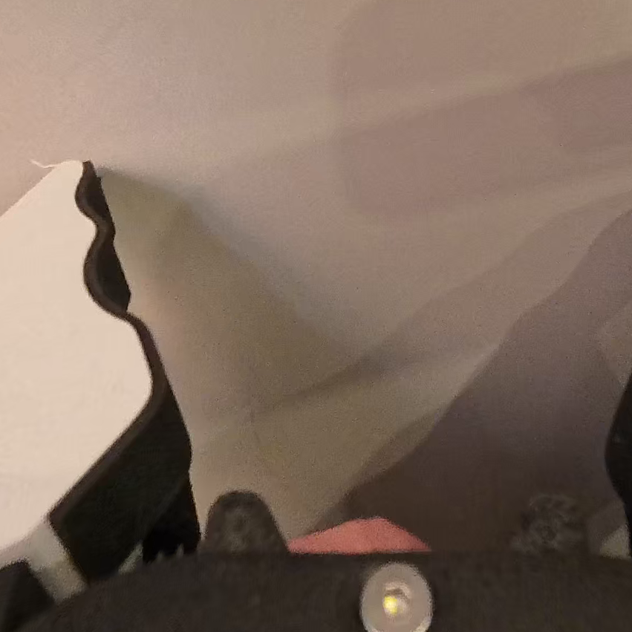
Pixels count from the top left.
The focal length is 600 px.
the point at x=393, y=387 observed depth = 13.7 centimetres
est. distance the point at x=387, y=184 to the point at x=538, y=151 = 3.5 centimetres
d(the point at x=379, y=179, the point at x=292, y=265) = 2.7 centimetres
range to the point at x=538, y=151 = 12.5 centimetres
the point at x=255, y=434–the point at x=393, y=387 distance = 3.2 centimetres
